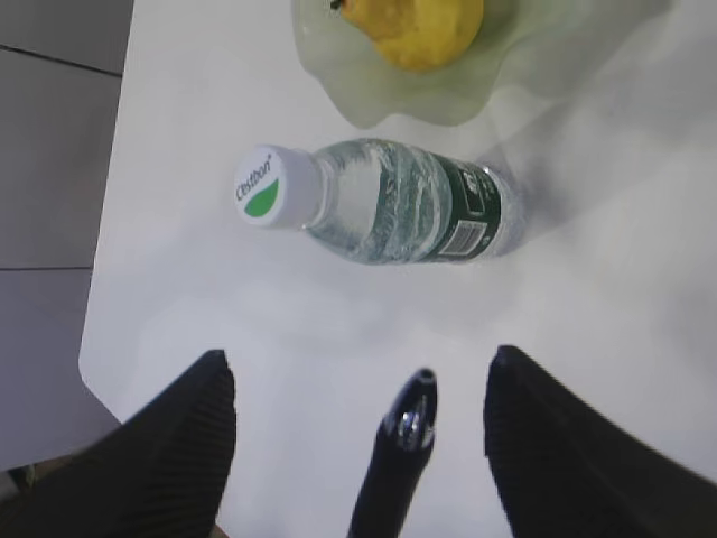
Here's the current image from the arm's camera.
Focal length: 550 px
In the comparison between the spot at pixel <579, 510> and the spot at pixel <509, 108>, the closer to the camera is the spot at pixel <579, 510>.
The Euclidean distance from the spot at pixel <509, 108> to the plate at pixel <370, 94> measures 0.085 meters.
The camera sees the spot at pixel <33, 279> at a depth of 1.161 meters.
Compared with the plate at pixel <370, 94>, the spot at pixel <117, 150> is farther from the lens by 0.323 meters.
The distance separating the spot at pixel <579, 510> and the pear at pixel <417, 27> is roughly 0.283 meters.
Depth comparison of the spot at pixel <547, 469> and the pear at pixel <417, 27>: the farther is the pear at pixel <417, 27>.
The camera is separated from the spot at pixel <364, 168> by 0.226 meters.
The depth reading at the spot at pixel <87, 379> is 0.701 meters.
